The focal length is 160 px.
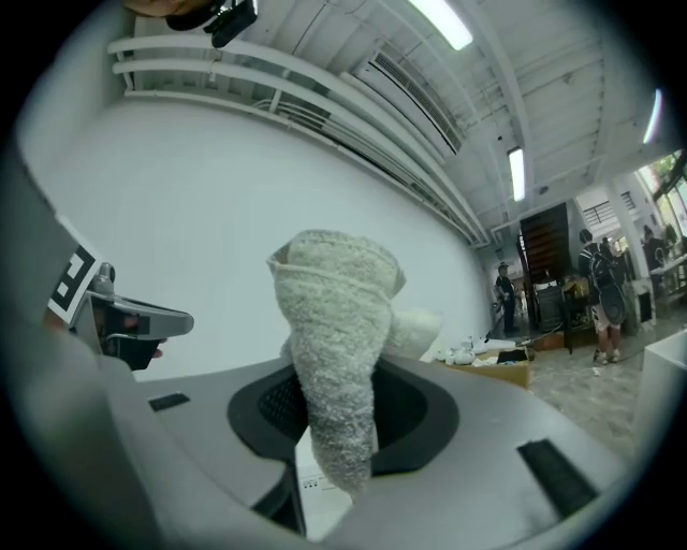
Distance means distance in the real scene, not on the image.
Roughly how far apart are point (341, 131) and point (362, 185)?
21.00 inches

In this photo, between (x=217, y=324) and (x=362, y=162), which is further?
(x=362, y=162)

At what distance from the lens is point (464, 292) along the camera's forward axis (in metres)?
2.316

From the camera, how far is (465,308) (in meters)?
2.175

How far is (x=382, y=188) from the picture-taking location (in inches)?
64.15

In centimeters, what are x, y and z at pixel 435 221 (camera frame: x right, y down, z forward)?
(145.7, -76.1, 231.3)

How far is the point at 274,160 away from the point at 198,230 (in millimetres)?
694

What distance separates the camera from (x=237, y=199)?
74.8 centimetres

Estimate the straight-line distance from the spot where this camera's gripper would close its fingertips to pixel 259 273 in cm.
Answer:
74.8

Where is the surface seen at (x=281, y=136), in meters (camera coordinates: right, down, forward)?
(-0.495, -1.063, 1.031)

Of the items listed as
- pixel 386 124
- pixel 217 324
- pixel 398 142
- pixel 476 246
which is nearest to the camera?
pixel 217 324

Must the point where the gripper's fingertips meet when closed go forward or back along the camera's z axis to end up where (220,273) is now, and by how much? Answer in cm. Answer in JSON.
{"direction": "forward", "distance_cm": 52.3}

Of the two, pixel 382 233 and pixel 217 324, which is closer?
pixel 217 324

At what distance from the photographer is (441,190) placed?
5.910ft

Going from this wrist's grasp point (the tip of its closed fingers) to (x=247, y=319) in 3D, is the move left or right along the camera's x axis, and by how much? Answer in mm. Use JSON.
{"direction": "left", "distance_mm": 427}

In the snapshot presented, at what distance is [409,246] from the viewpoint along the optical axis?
5.225 feet

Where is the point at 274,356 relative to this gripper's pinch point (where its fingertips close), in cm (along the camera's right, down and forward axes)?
(-31.6, 35.0, 56.1)

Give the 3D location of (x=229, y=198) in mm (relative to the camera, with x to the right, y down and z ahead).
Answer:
(-616, -385, 722)

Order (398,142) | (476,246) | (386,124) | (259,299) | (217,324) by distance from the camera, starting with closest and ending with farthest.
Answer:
(217,324)
(259,299)
(386,124)
(398,142)
(476,246)

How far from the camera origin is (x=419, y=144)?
1217 millimetres

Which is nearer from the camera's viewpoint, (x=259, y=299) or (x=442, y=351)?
(x=259, y=299)

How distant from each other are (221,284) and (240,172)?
0.673m

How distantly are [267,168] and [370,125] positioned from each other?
0.932 m

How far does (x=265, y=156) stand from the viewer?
91.0cm

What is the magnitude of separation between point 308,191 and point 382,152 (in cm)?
100.0

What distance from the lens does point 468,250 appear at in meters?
3.279

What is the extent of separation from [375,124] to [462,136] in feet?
3.893
